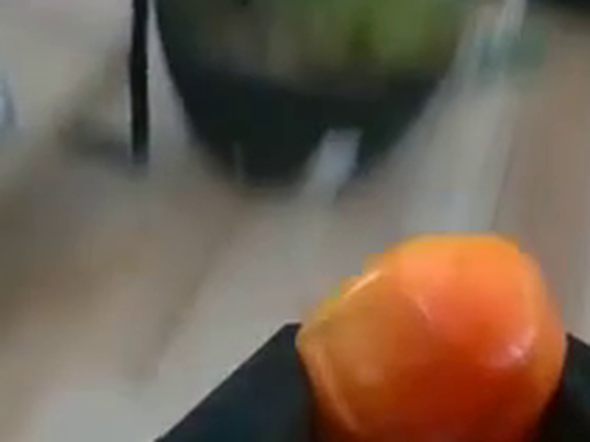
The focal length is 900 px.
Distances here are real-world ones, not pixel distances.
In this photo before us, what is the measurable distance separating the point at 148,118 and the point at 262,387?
0.243m

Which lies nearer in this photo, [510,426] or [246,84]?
[510,426]

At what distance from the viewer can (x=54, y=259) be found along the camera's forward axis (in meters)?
0.273

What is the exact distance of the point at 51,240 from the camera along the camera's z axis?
28.0cm

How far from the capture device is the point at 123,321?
0.256 meters

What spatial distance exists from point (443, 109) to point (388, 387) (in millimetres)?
290

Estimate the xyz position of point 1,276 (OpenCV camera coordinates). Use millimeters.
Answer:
(-84, 16, 266)

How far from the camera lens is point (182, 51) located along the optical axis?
283 millimetres

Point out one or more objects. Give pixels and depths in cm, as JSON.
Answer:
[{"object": "small orange fruit", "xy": [429, 382], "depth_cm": 8.5}]

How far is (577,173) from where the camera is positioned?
0.339 metres

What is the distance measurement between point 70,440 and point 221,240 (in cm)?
8.6

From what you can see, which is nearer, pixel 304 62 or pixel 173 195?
pixel 304 62

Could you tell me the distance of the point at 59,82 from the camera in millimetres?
264

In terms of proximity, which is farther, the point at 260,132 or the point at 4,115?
the point at 260,132

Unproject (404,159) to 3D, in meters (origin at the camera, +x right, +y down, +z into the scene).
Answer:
(0.041, -0.023, 0.335)

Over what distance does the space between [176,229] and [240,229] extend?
2.0cm

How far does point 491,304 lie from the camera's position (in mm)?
88

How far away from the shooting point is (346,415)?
0.290 feet
